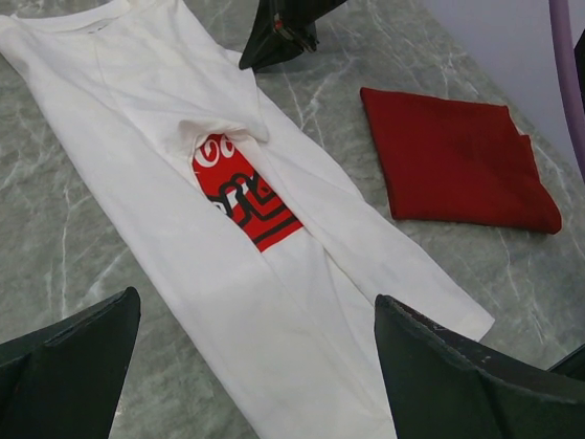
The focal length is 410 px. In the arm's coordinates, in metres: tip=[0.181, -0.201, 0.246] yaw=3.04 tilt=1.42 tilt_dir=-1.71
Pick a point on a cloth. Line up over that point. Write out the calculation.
Cloth: at (132, 84)
Where the gripper would land: (193, 412)
Gap right in the picture ≈ -0.116 m
Gap up in the picture ≈ 0.372 m
Picture right, in the arm's axes = (cos(yaw), sin(yaw)) = (cos(3.04), sin(3.04)) = (-0.995, 0.101)
Picture up, in the arm's axes = (-sin(yaw), cos(yaw)) = (-0.101, -0.995)
Move = gap right · picture right + gap up · picture up = -0.116 · (-0.995, 0.101) + 0.372 · (-0.101, -0.995) = (0.078, -0.382) m
Target = tip + move = (0.181, -0.201) + (0.078, -0.382) = (0.259, -0.583) m
Distance to move = √(0.078² + (-0.382)²) = 0.390 m
Lined up before moving (within 0.02 m)? 0.390 ≥ 0.02, so no
